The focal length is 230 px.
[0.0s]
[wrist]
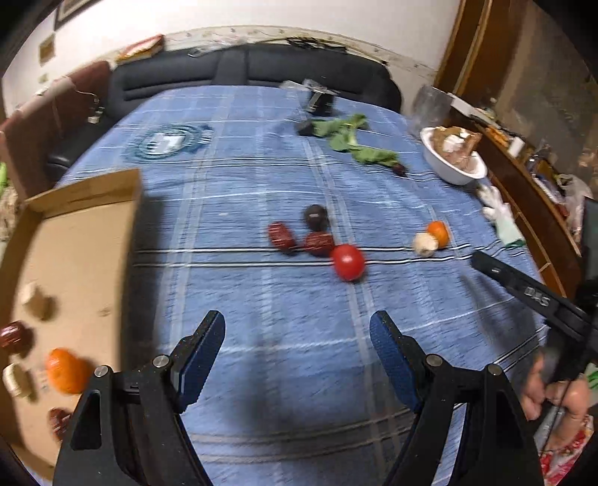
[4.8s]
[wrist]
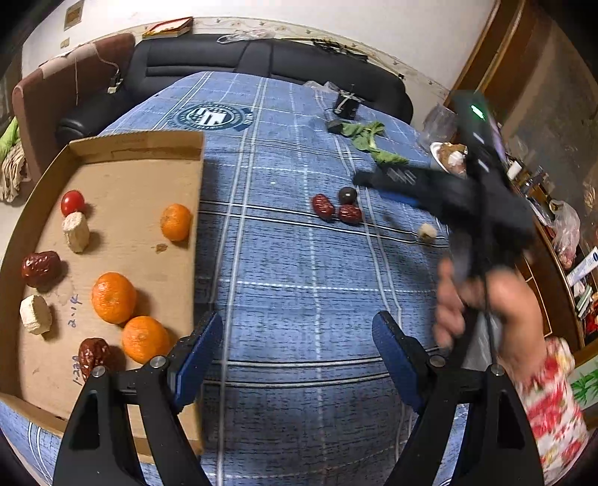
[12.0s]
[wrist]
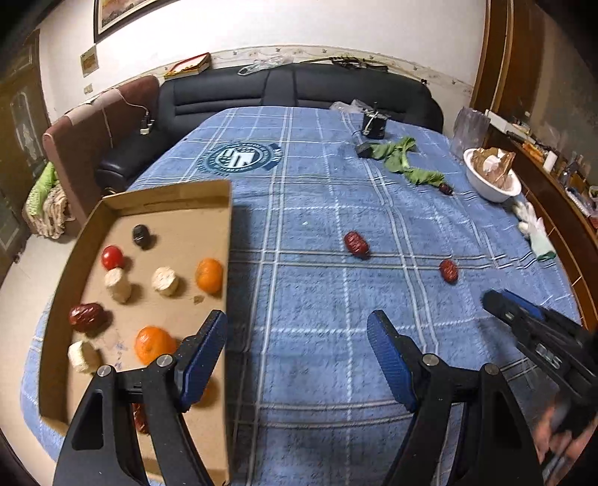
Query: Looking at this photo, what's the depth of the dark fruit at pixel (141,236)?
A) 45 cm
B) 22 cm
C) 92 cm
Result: B) 22 cm
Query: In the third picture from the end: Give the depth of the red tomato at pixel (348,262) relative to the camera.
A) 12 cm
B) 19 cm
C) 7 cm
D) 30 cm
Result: B) 19 cm
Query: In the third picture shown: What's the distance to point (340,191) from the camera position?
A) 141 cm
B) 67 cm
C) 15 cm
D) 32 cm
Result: D) 32 cm
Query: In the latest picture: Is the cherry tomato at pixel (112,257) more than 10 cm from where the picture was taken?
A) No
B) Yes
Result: B) Yes
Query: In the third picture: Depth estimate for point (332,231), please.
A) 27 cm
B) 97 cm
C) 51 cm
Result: A) 27 cm
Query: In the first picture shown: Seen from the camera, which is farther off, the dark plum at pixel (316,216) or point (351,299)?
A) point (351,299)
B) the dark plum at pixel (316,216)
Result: B) the dark plum at pixel (316,216)
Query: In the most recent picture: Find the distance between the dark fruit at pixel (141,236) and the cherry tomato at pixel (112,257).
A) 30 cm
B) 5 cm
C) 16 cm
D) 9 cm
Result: B) 5 cm
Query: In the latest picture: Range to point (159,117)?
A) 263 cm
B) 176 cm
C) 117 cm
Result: C) 117 cm
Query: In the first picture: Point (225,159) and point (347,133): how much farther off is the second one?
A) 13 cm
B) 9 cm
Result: B) 9 cm
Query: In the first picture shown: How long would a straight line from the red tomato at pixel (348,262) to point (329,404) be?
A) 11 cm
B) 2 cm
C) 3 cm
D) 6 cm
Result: A) 11 cm
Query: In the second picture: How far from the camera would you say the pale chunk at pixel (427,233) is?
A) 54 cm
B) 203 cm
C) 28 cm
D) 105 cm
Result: C) 28 cm
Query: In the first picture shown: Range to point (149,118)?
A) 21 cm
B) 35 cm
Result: B) 35 cm
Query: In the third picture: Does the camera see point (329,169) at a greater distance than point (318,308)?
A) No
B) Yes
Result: B) Yes
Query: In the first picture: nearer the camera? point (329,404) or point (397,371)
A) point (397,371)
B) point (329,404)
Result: A) point (397,371)
